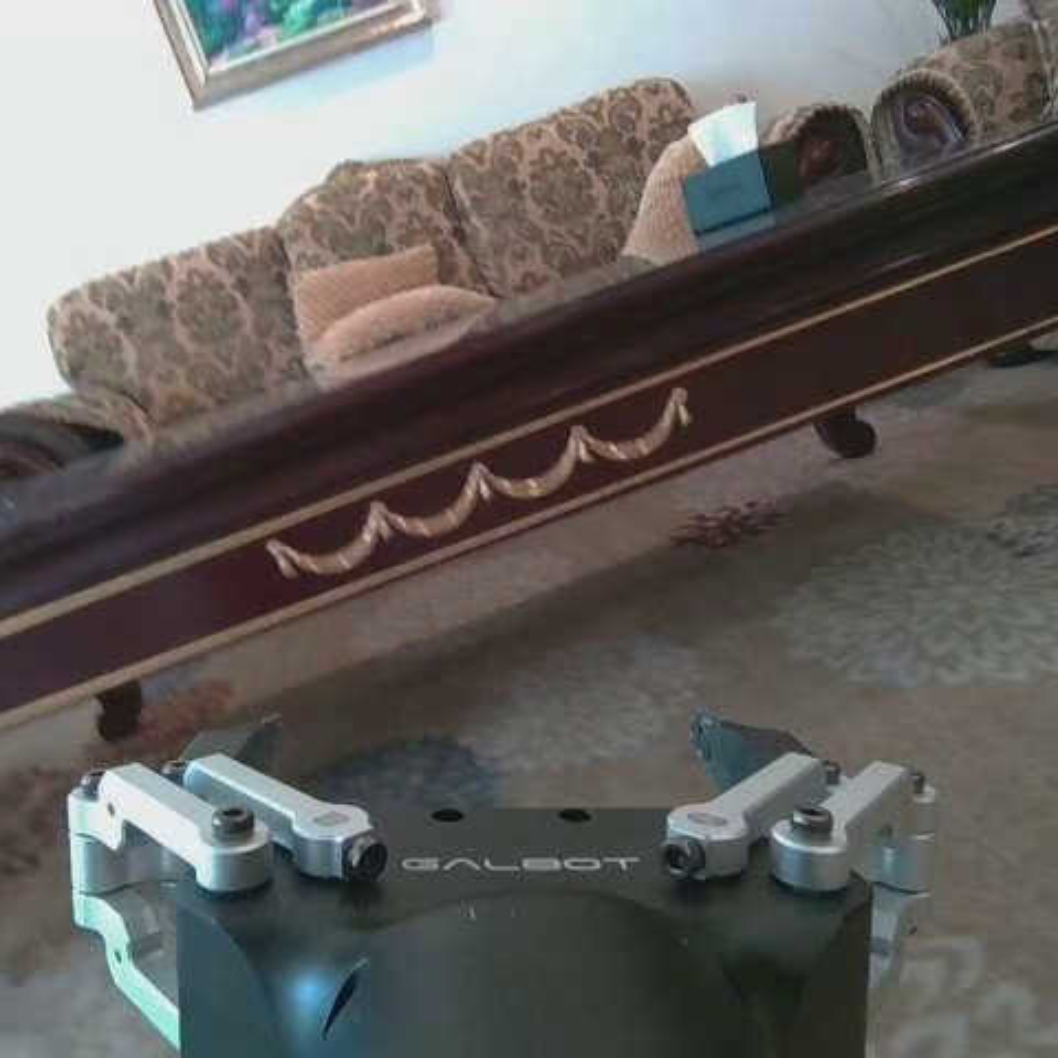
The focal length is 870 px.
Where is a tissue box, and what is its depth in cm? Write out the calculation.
Pixel: (754, 181)
Edge pixels: (687, 207), (799, 166)
Size in pixels = √((799 - 687)² + (207 - 166)²) = 119 px
Actual size ≈ 15.5 cm
Distance from the camera = focal length · actual size / size in pixels = 870 · 15.5 / 119 = 113.3 cm
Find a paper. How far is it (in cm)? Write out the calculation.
Pixel: (726, 133)
Edge pixels: (695, 144), (753, 123)
Size in pixels = √((753 - 695)² + (144 - 123)²) = 62 px
Actual size ≈ 8.5 cm
Distance from the camera = focal length · actual size / size in pixels = 870 · 8.5 / 62 = 119.3 cm
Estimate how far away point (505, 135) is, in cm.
254.8
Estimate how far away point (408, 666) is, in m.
1.473
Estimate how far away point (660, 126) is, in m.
2.513
